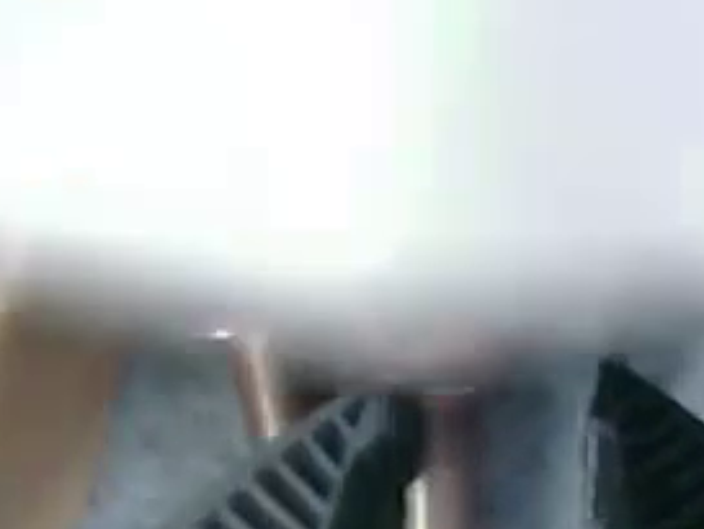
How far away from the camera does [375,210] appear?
130mm

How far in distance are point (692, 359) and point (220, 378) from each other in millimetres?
56

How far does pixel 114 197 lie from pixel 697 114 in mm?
67

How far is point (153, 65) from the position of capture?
0.134 metres

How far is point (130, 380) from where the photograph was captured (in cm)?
14.6

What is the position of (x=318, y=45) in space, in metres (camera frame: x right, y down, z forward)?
(-0.004, -0.024, 0.128)

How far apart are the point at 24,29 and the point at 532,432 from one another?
2.88 inches

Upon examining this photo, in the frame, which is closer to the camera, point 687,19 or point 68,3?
point 687,19

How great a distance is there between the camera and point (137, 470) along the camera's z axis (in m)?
0.148

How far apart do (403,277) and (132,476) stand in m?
0.045

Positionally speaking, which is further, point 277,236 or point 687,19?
point 277,236

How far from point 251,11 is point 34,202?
0.118 ft

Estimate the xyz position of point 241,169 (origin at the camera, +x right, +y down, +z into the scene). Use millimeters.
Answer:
(-12, -11, 134)

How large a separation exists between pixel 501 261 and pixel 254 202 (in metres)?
0.029

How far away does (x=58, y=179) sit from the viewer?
0.142 metres

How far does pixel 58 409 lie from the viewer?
0.460 feet

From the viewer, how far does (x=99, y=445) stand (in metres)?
0.149

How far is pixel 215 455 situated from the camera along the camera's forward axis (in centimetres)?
14.4

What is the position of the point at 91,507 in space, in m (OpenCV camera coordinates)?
(-0.032, 0.031, 0.153)

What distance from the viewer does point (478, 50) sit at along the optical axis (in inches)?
4.80
